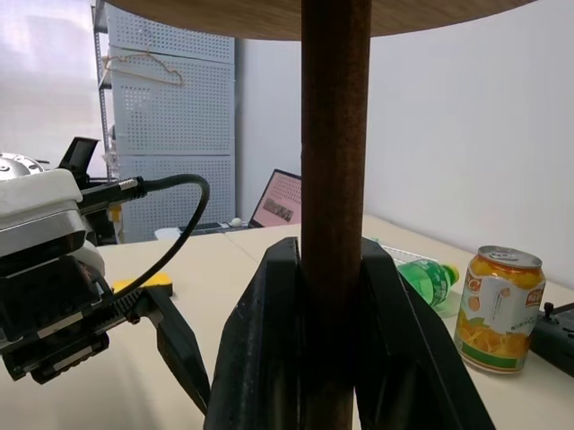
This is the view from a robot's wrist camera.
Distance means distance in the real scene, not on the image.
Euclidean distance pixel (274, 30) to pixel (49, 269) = 14.2cm
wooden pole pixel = (334, 205)
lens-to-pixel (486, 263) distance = 32.8cm
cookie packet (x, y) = cookie packet not visible
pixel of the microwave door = not in the image
